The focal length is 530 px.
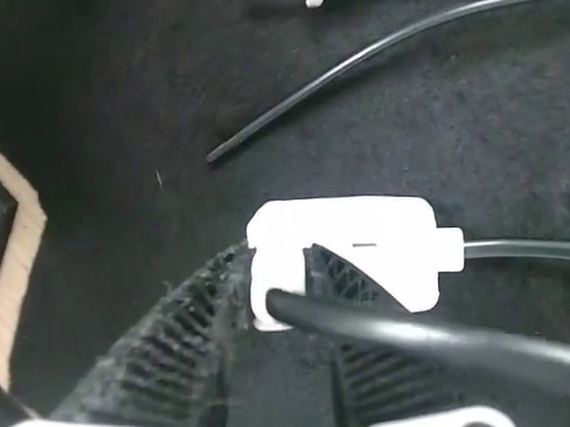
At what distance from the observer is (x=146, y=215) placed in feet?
0.503

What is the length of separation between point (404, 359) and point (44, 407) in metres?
0.133

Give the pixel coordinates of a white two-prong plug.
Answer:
(342, 251)

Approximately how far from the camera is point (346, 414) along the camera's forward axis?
0.086 metres

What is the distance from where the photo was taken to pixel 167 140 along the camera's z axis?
0.479 feet

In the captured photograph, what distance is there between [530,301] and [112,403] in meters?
0.118

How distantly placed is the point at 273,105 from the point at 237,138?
13 mm

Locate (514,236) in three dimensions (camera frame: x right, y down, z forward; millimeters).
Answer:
(64, 6, 146)

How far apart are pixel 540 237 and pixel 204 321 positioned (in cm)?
9.7

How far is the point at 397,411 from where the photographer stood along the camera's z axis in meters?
0.084

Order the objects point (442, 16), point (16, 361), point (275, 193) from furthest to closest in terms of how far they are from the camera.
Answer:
point (16, 361) > point (275, 193) > point (442, 16)

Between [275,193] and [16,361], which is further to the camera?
[16,361]

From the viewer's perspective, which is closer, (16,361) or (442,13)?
(442,13)

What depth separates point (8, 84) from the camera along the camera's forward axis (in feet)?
0.475

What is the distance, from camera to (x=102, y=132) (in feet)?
0.481

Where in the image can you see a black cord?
(471, 349)

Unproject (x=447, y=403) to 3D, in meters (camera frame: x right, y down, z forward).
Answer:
(0.026, 0.031, 0.086)

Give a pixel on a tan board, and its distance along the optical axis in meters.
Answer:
[4, 274], 0.163 meters

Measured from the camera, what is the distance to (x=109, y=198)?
15.3cm

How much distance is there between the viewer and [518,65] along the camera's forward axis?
0.132m
